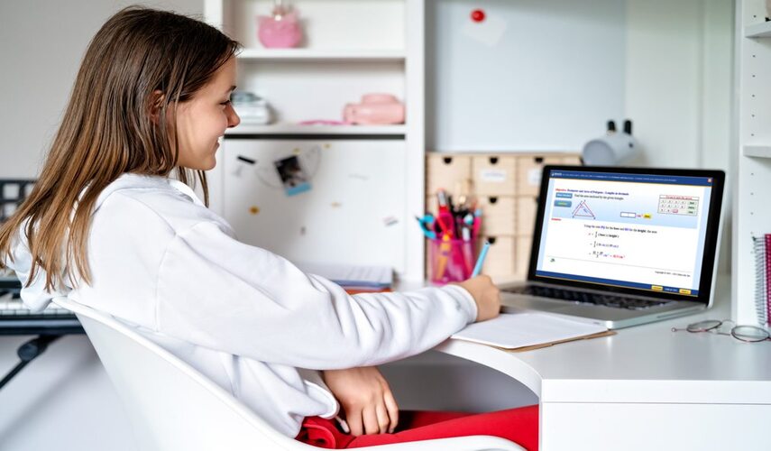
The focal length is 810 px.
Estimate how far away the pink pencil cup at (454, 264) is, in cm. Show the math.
Edges: (427, 257), (476, 257)
Physical size ~ 11.2 cm
Size in the image = 476 - 427 = 49 px
Depth = focal length * physical size / size in the image = 810 * 11.2 / 49 = 185.1 cm
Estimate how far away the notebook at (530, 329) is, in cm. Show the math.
Edges: (451, 336), (607, 328)
Physical size ~ 24.5 cm
Size in the image = sqrt((607 - 451)**2 + (336 - 328)**2) = 156 px
Depth = focal length * physical size / size in the image = 810 * 24.5 / 156 = 127.2 cm
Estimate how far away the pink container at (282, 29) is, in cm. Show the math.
Edges: (256, 32), (302, 32)
Physical size ~ 11.2 cm
Size in the image = 302 - 256 = 46 px
Depth = focal length * physical size / size in the image = 810 * 11.2 / 46 = 197.2 cm
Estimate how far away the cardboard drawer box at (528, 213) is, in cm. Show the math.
Edges: (526, 196), (526, 235)
Physical size ~ 9.8 cm
Size in the image = 235 - 196 = 39 px
Depth = focal length * physical size / size in the image = 810 * 9.8 / 39 = 203.5 cm
